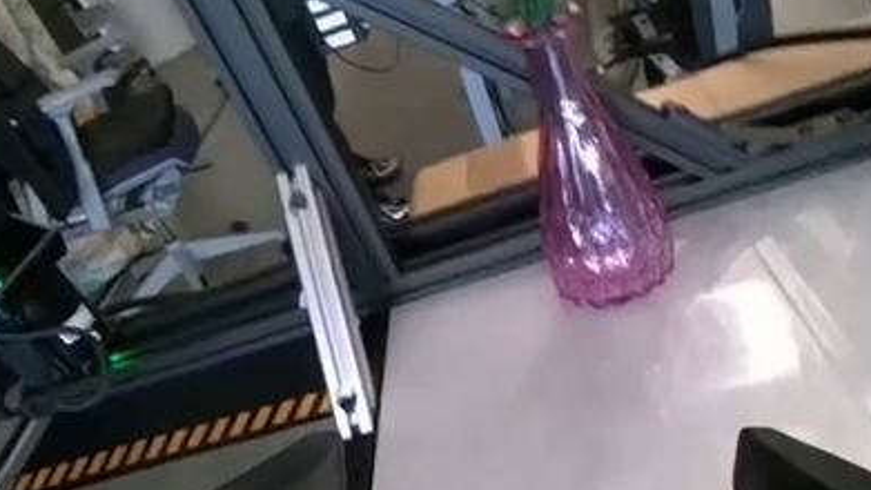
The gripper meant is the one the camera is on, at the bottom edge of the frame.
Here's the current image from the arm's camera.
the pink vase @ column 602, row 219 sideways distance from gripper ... 6 cm to the right.
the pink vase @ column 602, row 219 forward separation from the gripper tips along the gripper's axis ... 27 cm.
